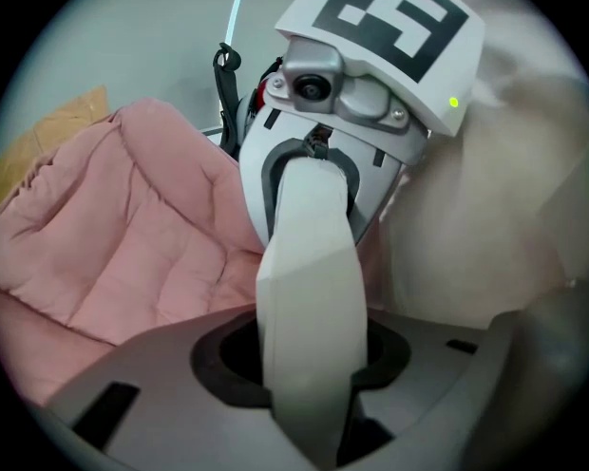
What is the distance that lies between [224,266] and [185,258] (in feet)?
0.300

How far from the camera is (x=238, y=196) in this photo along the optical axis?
27.4 centimetres

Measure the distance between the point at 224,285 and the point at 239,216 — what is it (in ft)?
0.542

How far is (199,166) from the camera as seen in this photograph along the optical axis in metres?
0.240

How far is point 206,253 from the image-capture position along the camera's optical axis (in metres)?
0.300

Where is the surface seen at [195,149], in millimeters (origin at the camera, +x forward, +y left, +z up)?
(226, 198, 169)

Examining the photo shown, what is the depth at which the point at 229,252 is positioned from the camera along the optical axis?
0.334 m

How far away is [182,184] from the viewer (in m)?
0.234

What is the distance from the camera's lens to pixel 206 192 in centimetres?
26.5

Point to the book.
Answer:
(313, 267)

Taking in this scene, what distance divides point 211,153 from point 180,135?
7.4cm

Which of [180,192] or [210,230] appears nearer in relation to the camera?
[180,192]

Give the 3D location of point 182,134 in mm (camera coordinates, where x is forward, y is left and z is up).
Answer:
(204, 221, 197)

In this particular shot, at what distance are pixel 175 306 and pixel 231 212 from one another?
0.232 meters

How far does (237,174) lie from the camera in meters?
0.270

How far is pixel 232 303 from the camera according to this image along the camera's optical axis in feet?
0.968
